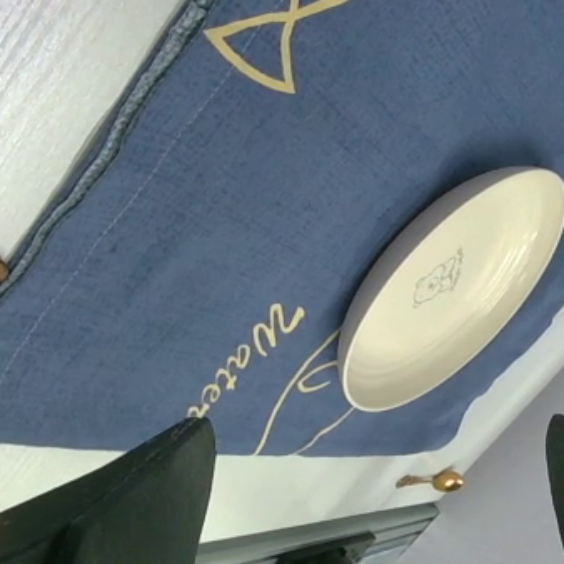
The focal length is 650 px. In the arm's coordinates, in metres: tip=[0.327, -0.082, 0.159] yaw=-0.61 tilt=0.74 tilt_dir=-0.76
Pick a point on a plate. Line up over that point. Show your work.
Plate: at (456, 276)
Going straight down, the gripper lands at: (87, 137)
Offset right in the image ≈ 0.193 m
Offset up in the image ≈ -0.217 m
Image right, in the arm's axes = (cos(yaw), sin(yaw)) = (cos(-0.61), sin(-0.61)) = (0.820, -0.573)
Image up, in the arm's axes = (-sin(yaw), cos(yaw)) = (0.573, 0.820)
Move = offset right · image right + offset up · image up = 0.193 · (0.820, -0.573) + (-0.217) · (0.573, 0.820) = (0.034, -0.289) m
Target = tip + move = (0.327, -0.082) + (0.034, -0.289) = (0.361, -0.371) m
Length of the move = √(0.034² + (-0.289)²) = 0.291 m
Already lined up (within 0.02 m)? 0.291 ≥ 0.02, so no
